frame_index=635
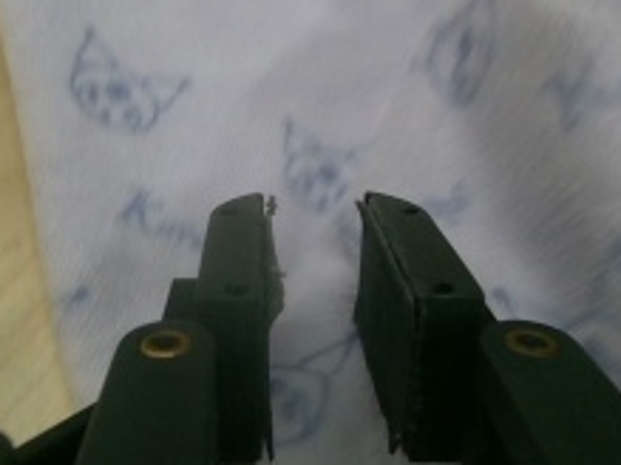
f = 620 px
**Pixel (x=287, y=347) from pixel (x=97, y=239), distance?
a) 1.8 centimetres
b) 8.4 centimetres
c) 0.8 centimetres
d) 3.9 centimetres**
d

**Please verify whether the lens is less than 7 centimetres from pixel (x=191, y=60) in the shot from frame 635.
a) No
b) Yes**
a

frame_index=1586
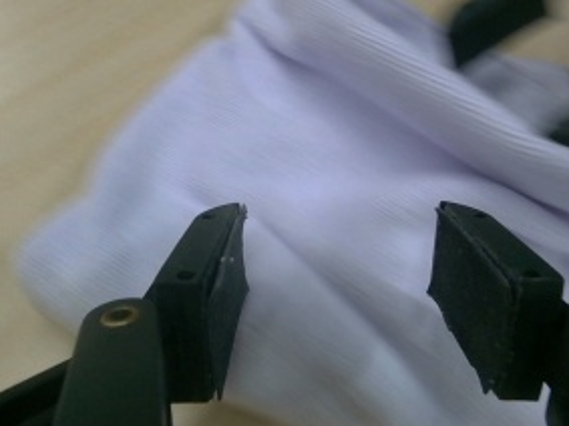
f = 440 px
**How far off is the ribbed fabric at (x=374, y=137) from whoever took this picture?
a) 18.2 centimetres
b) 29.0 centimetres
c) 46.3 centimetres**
a

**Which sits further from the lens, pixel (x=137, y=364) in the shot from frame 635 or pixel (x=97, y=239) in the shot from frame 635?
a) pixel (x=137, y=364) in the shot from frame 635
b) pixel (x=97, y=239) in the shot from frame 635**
b

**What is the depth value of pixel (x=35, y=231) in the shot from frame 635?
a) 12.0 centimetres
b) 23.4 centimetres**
a

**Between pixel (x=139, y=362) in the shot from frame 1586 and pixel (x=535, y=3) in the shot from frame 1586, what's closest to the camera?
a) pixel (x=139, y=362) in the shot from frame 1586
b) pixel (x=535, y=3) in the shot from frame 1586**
a

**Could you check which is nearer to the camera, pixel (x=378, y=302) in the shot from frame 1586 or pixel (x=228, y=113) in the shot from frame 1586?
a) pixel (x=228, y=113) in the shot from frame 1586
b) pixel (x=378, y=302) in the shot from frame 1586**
b

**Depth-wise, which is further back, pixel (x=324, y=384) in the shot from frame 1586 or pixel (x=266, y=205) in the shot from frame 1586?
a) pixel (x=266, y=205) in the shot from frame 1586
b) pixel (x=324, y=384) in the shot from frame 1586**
a

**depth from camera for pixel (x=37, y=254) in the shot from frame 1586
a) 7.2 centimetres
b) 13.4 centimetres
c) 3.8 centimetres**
b

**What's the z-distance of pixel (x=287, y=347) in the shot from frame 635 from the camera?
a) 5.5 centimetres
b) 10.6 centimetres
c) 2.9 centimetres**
b

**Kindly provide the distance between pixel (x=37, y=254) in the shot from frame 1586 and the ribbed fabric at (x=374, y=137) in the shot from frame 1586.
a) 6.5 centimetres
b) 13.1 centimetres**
b

